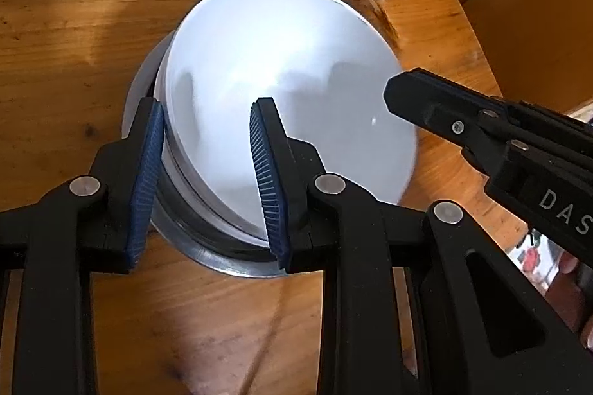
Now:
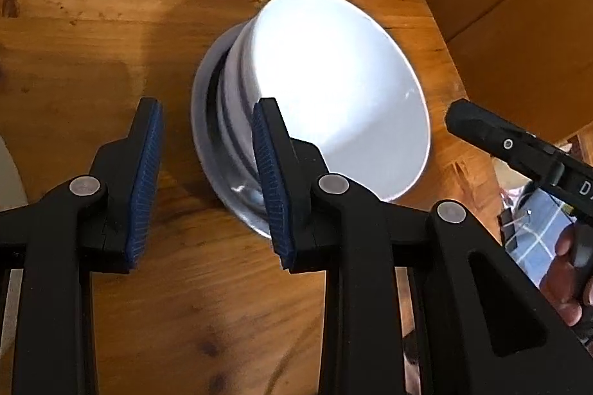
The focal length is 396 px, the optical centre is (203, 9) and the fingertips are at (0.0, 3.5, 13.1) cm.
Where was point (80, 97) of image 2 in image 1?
[25, 118]
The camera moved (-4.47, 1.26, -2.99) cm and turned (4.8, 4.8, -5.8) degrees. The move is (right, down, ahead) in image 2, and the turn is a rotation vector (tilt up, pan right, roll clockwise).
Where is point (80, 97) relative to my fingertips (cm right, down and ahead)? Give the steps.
Match in image 1: (25, 118)
Lens distortion: too large to triangulate
Estimated depth ≈ 19.4 cm
Right of the camera ≈ -6.4 cm
Down from the camera ≈ 4.6 cm
Offset = (right, down, depth) - fingertips = (-6.4, 4.6, 19.4) - (0.0, 3.5, 13.1) = (-6.4, 1.1, 6.3) cm
Would closing now pinch that exact spot? no
